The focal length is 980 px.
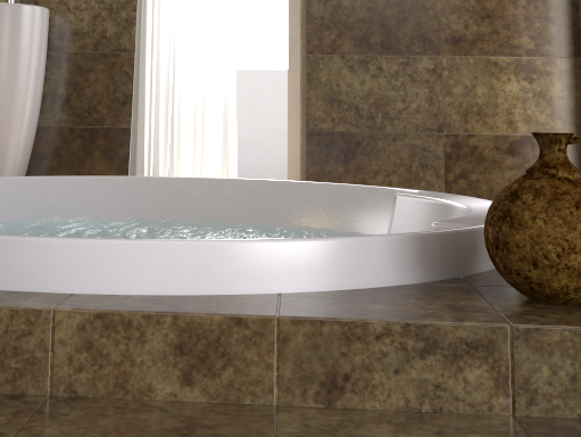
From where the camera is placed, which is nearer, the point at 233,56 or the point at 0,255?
the point at 0,255

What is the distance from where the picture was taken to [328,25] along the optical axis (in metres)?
4.64

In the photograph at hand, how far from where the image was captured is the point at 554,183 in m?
1.65

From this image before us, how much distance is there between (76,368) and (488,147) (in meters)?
3.43

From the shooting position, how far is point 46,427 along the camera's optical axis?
4.57 feet

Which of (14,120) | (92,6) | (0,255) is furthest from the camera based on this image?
(92,6)

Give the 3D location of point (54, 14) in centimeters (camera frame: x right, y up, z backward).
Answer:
(-115, 96, -465)

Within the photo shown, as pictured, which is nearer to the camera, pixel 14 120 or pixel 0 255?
pixel 0 255

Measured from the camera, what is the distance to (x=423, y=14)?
15.2 feet

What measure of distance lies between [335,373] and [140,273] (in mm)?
354

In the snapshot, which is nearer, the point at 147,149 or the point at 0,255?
the point at 0,255

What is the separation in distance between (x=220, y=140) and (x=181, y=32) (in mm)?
542

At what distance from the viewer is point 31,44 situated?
4330mm

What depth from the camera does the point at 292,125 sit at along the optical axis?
15.7 feet

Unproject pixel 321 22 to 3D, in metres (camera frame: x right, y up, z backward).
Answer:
(0.15, 0.91, -4.64)

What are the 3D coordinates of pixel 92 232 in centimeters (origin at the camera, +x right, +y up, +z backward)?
(-56, -4, -288)

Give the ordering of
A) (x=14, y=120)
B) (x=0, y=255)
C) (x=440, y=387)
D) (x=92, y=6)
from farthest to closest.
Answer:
(x=92, y=6) → (x=14, y=120) → (x=0, y=255) → (x=440, y=387)

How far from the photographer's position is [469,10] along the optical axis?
4.63m

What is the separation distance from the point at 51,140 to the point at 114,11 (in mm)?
683

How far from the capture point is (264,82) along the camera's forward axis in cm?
723

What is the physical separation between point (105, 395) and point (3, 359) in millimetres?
160

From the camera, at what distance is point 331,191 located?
10.5ft

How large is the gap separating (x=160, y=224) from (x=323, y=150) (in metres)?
1.73
